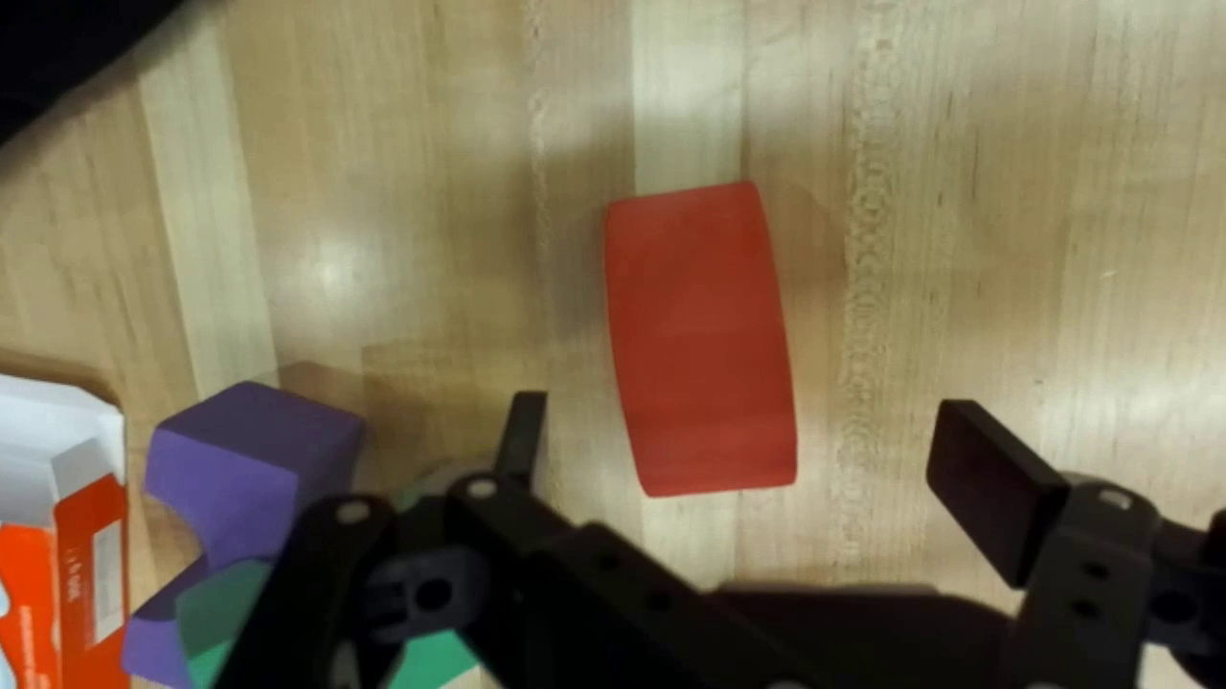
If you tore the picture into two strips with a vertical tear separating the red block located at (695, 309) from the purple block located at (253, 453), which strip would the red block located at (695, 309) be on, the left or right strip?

right

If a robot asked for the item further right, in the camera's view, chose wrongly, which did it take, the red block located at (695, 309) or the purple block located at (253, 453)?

the purple block

